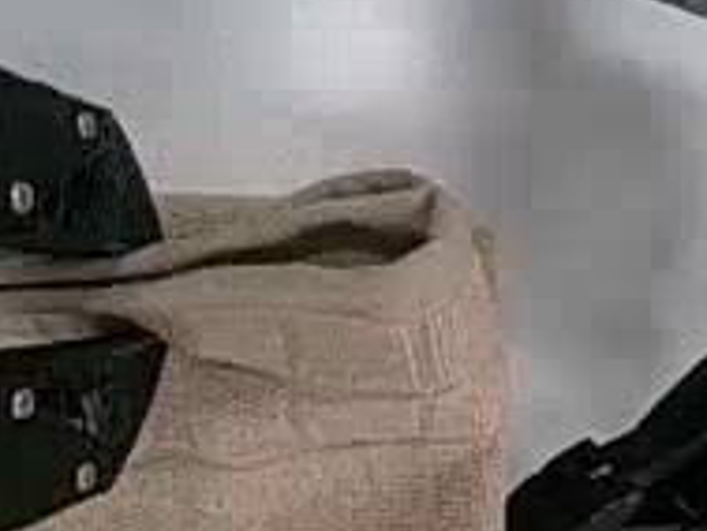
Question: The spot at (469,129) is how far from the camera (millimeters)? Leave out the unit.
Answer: 305

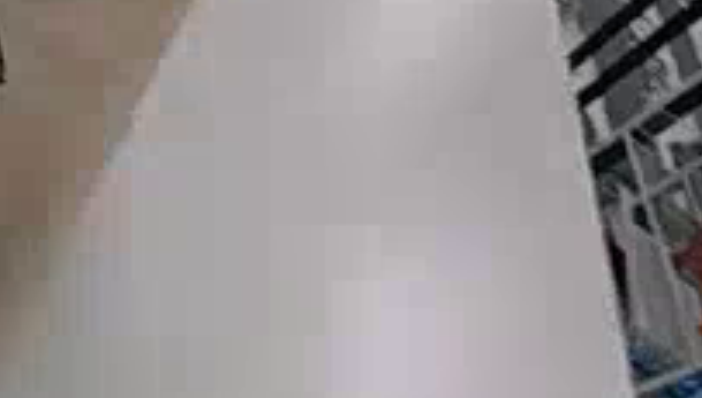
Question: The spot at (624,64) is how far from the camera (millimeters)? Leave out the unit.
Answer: 2535

